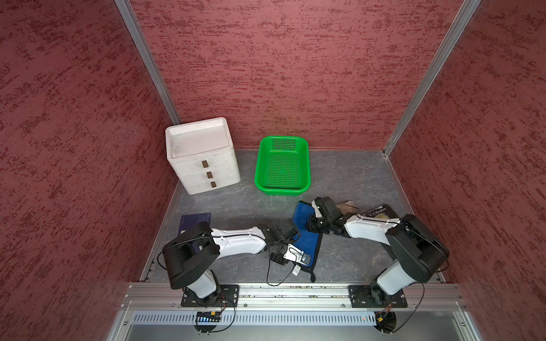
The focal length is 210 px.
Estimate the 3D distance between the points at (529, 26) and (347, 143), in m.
0.766
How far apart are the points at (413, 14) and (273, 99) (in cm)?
61.6
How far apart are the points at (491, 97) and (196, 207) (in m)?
1.204
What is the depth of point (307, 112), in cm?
105.9
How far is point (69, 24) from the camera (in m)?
0.545
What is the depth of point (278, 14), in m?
0.739
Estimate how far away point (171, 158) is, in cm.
85.7
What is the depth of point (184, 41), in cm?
81.4
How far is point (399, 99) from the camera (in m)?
1.012
